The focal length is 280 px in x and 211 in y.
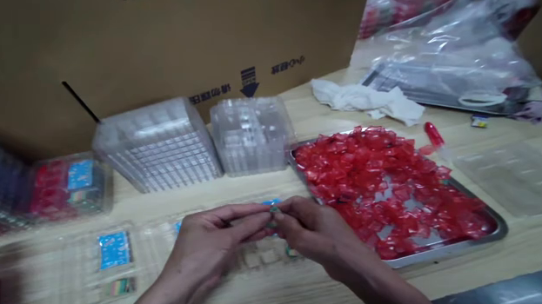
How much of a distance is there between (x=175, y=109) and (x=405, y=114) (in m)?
0.43

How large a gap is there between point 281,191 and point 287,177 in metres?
0.04

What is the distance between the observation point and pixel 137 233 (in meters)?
0.38

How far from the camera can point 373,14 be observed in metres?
0.90

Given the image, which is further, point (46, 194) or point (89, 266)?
point (46, 194)

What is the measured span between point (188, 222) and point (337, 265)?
15.3cm

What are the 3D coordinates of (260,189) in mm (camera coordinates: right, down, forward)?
(-17, 82, 452)

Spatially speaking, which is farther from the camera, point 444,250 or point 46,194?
point 46,194

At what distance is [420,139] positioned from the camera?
21.39 inches

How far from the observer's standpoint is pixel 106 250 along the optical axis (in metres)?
0.35

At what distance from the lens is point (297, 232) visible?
25.5 centimetres

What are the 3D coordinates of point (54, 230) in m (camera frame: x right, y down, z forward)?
(-0.346, 0.162, 0.392)

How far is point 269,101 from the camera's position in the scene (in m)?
0.51

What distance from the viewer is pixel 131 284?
307 millimetres

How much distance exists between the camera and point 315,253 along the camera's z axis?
0.779 ft

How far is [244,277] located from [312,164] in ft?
0.82

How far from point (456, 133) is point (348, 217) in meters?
0.33

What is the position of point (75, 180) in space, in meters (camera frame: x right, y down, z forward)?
(-0.322, 0.060, 0.425)

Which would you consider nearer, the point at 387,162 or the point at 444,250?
the point at 444,250

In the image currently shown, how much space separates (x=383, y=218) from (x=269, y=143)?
21.9cm

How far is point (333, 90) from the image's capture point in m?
0.64
